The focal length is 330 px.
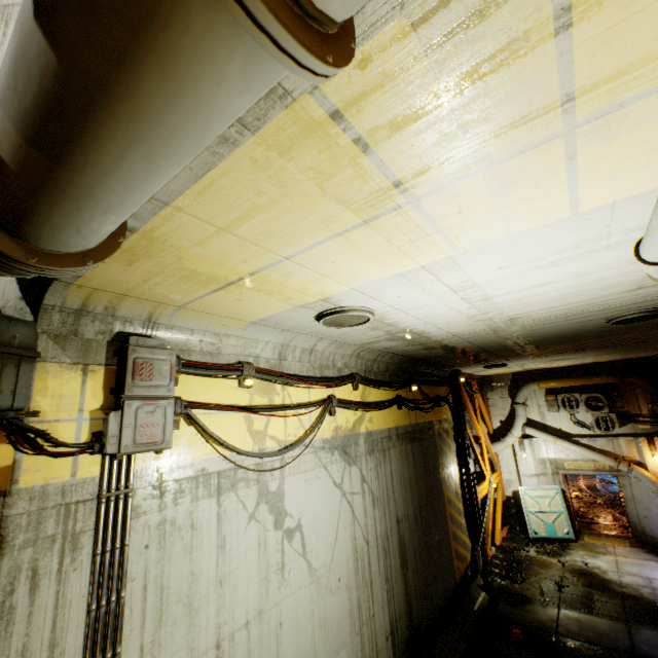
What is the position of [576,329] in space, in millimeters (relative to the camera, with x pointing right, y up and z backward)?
(5190, -11, -6906)

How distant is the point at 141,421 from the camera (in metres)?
3.51

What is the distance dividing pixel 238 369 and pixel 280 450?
150 cm

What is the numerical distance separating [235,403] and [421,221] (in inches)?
140

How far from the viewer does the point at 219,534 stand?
4133 mm

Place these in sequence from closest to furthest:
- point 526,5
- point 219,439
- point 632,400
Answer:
point 526,5, point 219,439, point 632,400

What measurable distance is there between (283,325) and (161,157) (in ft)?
13.3

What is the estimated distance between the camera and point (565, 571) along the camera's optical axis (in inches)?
446

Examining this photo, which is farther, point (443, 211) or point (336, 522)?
point (336, 522)

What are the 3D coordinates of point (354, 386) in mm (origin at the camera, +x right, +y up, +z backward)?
(548, -1241, -7156)

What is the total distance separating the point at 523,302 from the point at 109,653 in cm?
612

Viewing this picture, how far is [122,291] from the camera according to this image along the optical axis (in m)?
3.35

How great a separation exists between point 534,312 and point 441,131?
4.57 m

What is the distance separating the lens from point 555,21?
3.99 feet

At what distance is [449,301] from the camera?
4438 mm

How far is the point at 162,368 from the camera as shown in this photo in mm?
3803

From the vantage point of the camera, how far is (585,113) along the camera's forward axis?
162cm

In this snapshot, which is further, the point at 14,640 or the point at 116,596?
the point at 116,596

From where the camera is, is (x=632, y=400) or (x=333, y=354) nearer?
(x=333, y=354)

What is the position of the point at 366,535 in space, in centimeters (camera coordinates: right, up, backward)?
(74, -408, -651)

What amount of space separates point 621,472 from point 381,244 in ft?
56.7

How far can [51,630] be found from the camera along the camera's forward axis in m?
2.79

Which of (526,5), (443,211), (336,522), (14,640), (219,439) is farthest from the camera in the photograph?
(336,522)
